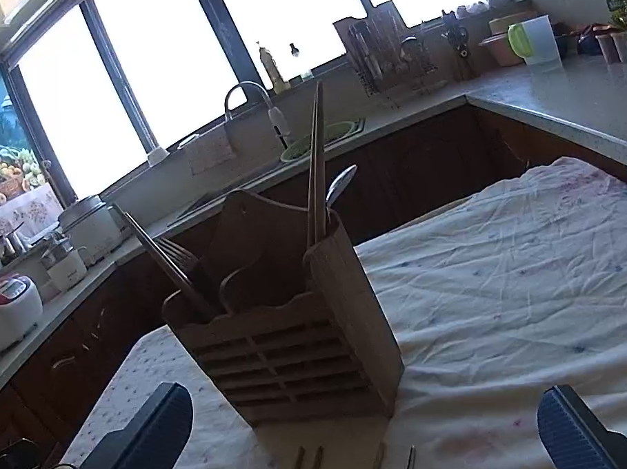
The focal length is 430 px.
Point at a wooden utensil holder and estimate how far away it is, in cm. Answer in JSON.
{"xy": [316, 352], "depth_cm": 28.8}
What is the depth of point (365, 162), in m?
1.321
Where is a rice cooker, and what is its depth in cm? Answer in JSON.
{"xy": [2, 312], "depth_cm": 97.1}
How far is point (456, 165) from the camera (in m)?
1.311
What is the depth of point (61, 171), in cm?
204.5
